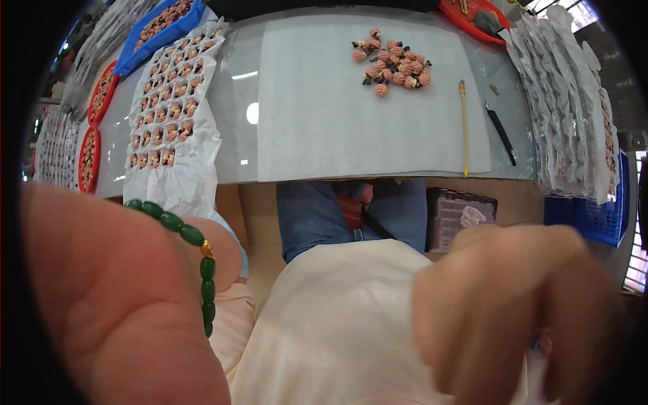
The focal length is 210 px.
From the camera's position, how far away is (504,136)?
292mm

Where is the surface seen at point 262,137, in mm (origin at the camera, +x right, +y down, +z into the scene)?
(-120, -101, 301)

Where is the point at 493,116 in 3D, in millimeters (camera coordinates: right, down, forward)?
(295, -162, 289)

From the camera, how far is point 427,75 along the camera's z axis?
265 millimetres

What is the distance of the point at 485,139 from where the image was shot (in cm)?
29.5

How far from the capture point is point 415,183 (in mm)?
502

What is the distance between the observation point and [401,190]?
1.673 feet

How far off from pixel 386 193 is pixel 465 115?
11.39 inches

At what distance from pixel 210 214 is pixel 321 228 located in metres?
0.287

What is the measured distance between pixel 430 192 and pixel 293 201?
765mm

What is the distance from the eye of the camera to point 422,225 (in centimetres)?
48.7

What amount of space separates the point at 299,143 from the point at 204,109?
7.01 inches

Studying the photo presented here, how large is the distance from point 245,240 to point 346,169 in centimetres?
94.3

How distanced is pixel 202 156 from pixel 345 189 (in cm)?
48.9

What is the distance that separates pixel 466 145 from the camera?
29.1cm

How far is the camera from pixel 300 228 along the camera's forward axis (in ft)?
1.539

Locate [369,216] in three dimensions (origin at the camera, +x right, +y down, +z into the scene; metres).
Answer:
(0.077, 0.035, 0.510)

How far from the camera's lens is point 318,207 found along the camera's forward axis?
0.488 meters
